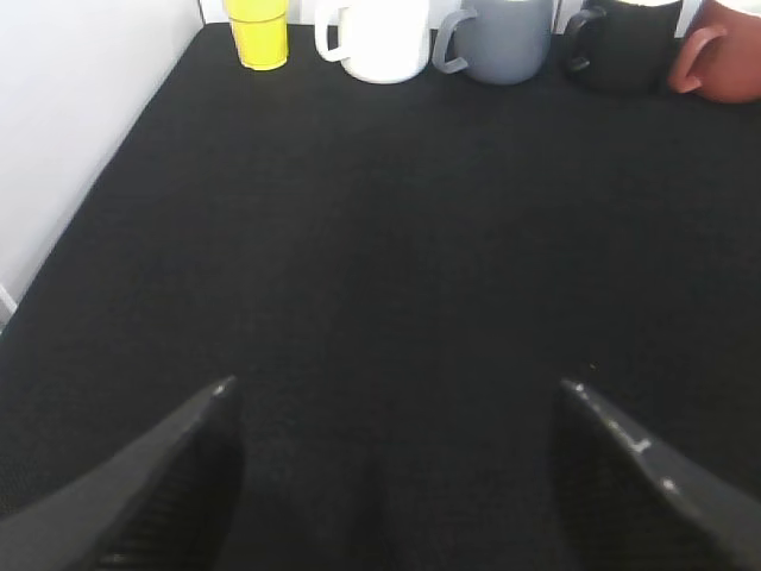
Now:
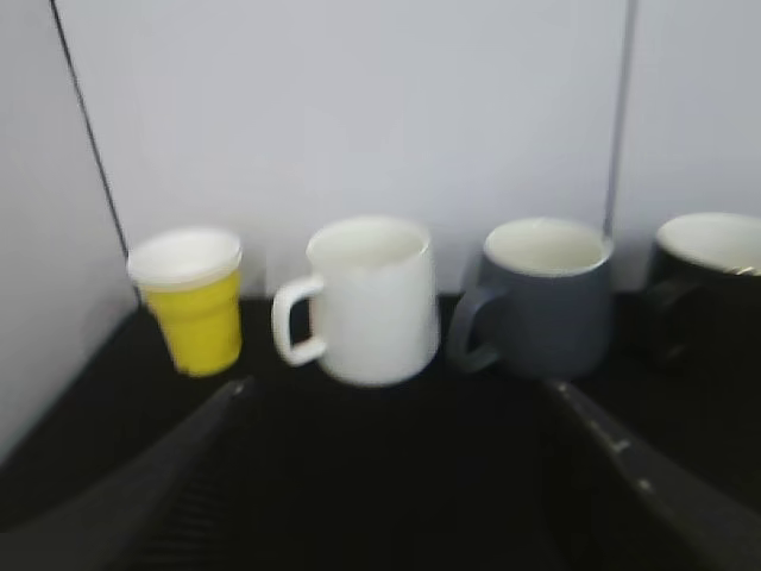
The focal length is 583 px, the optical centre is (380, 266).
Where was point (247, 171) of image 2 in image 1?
out of view
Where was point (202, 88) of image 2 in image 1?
out of view
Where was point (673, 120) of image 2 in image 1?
out of view
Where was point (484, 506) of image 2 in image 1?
[444, 137]
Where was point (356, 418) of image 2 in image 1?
[369, 96]
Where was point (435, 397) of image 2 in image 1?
[422, 88]
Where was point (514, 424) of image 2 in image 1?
[470, 102]
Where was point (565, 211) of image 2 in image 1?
out of view
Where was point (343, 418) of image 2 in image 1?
[361, 96]
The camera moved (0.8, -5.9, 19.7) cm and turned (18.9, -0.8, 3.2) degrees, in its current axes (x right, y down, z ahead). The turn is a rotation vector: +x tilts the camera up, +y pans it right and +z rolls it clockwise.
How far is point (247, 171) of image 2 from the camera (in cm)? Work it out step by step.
Match in image 1: out of view, so can't triangulate
Depth by eye ≈ 47.9 cm
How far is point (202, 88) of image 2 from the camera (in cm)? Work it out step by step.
Match in image 1: out of view, so can't triangulate
Depth by eye ≈ 45.2 cm
